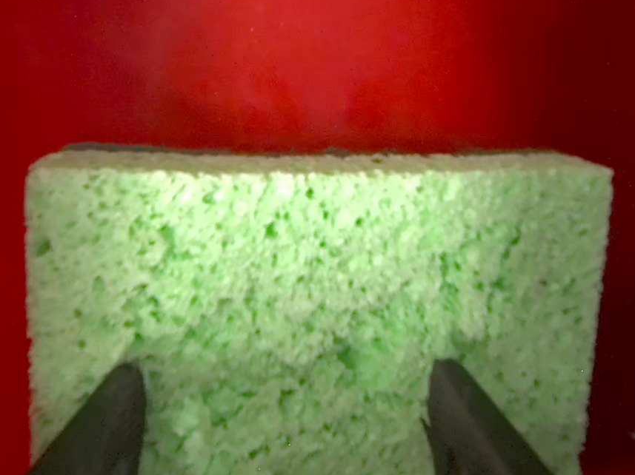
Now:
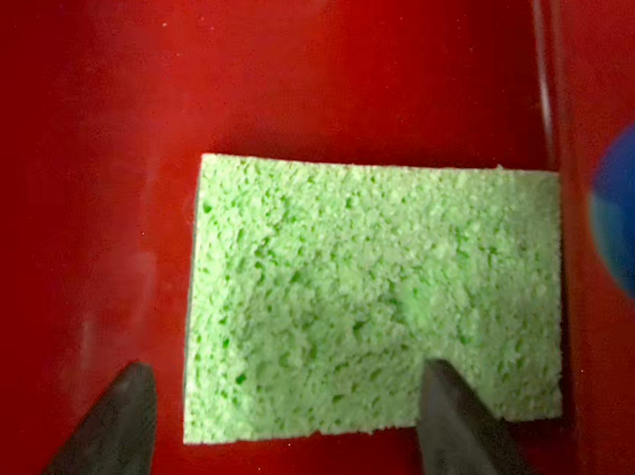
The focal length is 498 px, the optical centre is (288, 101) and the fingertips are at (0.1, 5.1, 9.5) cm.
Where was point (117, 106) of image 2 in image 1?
[116, 24]
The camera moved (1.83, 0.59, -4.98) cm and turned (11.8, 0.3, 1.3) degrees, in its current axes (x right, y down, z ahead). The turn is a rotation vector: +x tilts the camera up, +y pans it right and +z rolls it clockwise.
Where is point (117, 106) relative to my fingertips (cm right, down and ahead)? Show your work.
Match in image 1: (116, 24)
Lens distortion: small, but non-square pixels can throw off triangulation
Depth ≈ 15.3 cm
Right of the camera = (x − centre x) × depth / focal length = (117 − 288) × 15.3 / 498 = -5.3 cm
Down from the camera = (y − centre y) × depth / focal length = (106 − 101) × 15.3 / 498 = 0.2 cm
From the fingertips = (right, down, depth) − fingertips = (-5.3, 0.2, 15.3) − (0.1, 5.1, 9.5) = (-5.4, -4.9, 5.8) cm
Between the fingers? no
